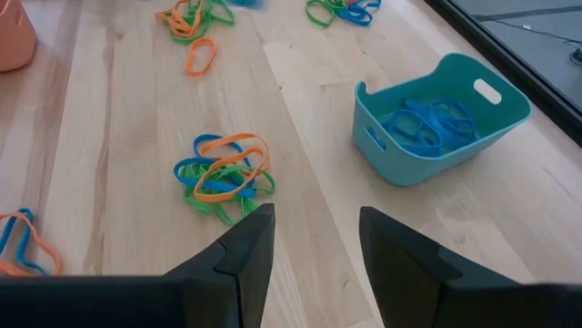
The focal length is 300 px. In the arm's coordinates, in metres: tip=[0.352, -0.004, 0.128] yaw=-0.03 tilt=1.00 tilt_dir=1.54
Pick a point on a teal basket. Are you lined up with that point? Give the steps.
Teal basket: pixel (405, 168)
Where the gripper would land if it went straight down: (306, 300)
Error right in the image: about 0.084 m
Error up in the image: about 0.097 m
Image right, in the arm's axes = (cos(yaw), sin(yaw)) = (cos(-0.03), sin(-0.03)) = (1.000, -0.030)
Image up, in the arm's axes = (-sin(yaw), cos(yaw)) = (0.030, 1.000)
Move = error right * image right + error up * image up = 0.084 * (1.000, -0.030) + 0.097 * (0.030, 1.000) = (0.087, 0.094) m
Goal = tip + move = (0.352, -0.004) + (0.087, 0.094) = (0.439, 0.090) m
Length of the move = sqrt(0.087^2 + 0.094^2) = 0.128 m
Lined up (within 0.02 m)? 0.128 >= 0.02, so no
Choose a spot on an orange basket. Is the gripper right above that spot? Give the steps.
Orange basket: pixel (16, 30)
Where the gripper would land if it went straight down: (306, 300)
Error right in the image: about -0.318 m
Error up in the image: about 0.265 m
Image right, in the arm's axes = (cos(yaw), sin(yaw)) = (cos(-0.03), sin(-0.03)) = (1.000, -0.030)
Image up, in the arm's axes = (-sin(yaw), cos(yaw)) = (0.030, 1.000)
Move = error right * image right + error up * image up = -0.318 * (1.000, -0.030) + 0.265 * (0.030, 1.000) = (-0.310, 0.275) m
Goal = tip + move = (0.352, -0.004) + (-0.310, 0.275) = (0.042, 0.271) m
Length of the move = sqrt((-0.310)^2 + 0.275^2) = 0.414 m
Lined up (within 0.02 m)? 0.414 >= 0.02, so no
